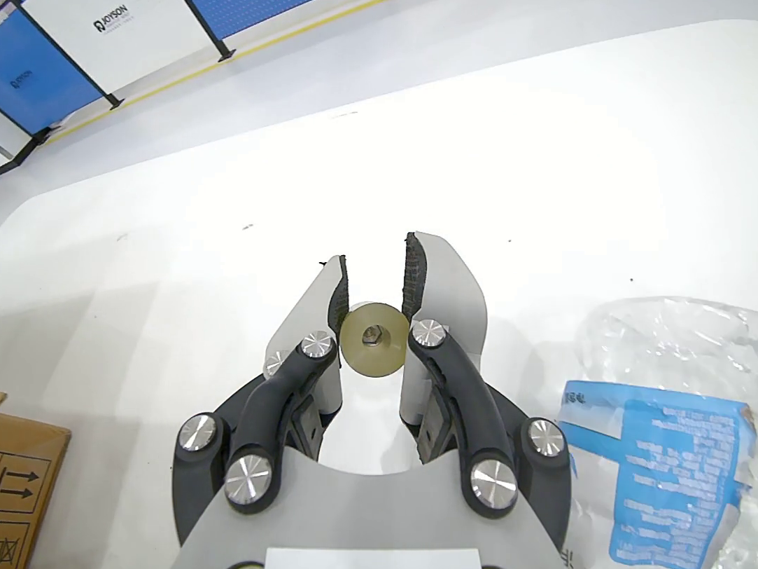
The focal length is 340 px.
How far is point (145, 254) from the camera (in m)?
0.319
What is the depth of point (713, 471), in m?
0.073
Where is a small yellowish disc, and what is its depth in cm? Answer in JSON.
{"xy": [372, 347], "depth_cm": 11.4}
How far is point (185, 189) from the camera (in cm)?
36.0
